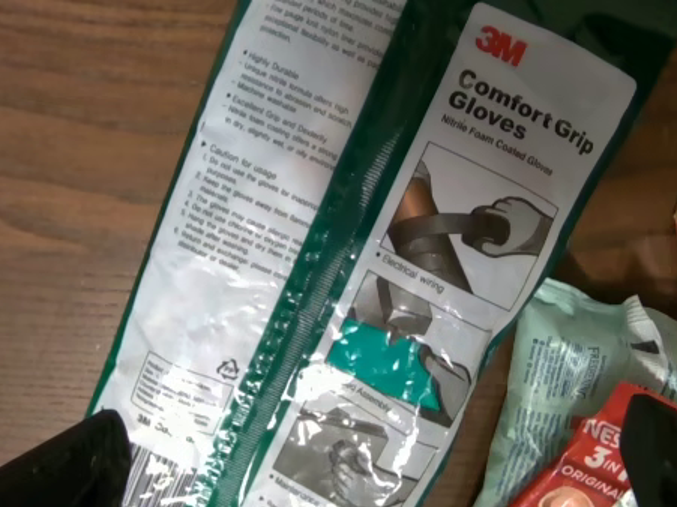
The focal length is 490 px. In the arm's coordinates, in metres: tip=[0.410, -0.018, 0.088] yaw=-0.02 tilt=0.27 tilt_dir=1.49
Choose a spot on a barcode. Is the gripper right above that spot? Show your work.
Barcode: at (161, 482)
Where the gripper would land: (362, 330)
Offset right in the image ≈ -0.078 m
Offset up in the image ≈ -0.063 m
Image right, in the arm's axes = (cos(yaw), sin(yaw)) = (cos(-0.02), sin(-0.02)) = (1.000, -0.020)
Image up, in the arm's axes = (-sin(yaw), cos(yaw)) = (0.020, 1.000)
Move = offset right × image right + offset up × image up = -0.078 × (1.000, -0.020) + (-0.063) × (0.020, 1.000) = (-0.079, -0.061) m
New position = tip + move = (0.410, -0.018) + (-0.079, -0.061) = (0.331, -0.079) m
Distance to move = √((-0.079)² + (-0.061)²) = 0.100 m
Lined up (within 0.02 m)? 0.100 ≥ 0.02, so no
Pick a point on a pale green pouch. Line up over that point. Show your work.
Pale green pouch: at (590, 344)
Where the gripper would land: (362, 330)
Offset right in the image ≈ 0.078 m
Offset up in the image ≈ -0.002 m
Image right, in the arm's axes = (cos(yaw), sin(yaw)) = (cos(-0.02), sin(-0.02)) = (1.000, -0.020)
Image up, in the arm's axes = (-sin(yaw), cos(yaw)) = (0.020, 1.000)
Move = offset right × image right + offset up × image up = 0.078 × (1.000, -0.020) + (-0.002) × (0.020, 1.000) = (0.078, -0.004) m
New position = tip + move = (0.410, -0.018) + (0.078, -0.004) = (0.488, -0.022) m
Distance to move = √(0.078² + (-0.004)²) = 0.078 m
Lined up already (within 0.02 m)? 0.078 ≥ 0.02, so no
